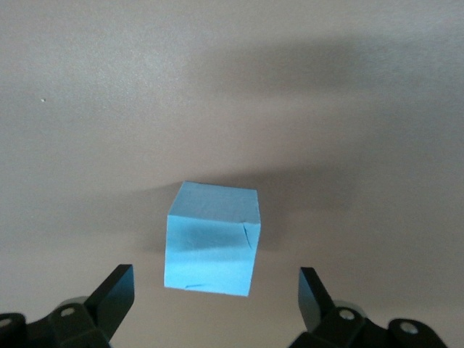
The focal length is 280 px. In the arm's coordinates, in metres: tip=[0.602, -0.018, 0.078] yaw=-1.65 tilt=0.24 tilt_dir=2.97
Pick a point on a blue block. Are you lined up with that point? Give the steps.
Blue block: pixel (213, 220)
Spot straight below the gripper: (219, 257)
Offset right in the picture ≈ -0.003 m
Offset up in the picture ≈ 0.027 m
Picture right, in the arm's axes = (cos(yaw), sin(yaw)) = (cos(-1.65), sin(-1.65)) = (-0.079, -0.997)
Picture up, in the arm's axes = (-sin(yaw), cos(yaw)) = (0.997, -0.079)
Move = offset right × picture right + offset up × picture up = -0.003 × (-0.079, -0.997) + 0.027 × (0.997, -0.079) = (0.027, 0.001) m
Target = tip + move = (0.602, -0.018) + (0.027, 0.001) = (0.629, -0.017) m
Length of the move = √(0.027² + 0.001²) = 0.027 m
Lined up (within 0.02 m)? 0.027 ≥ 0.02, so no
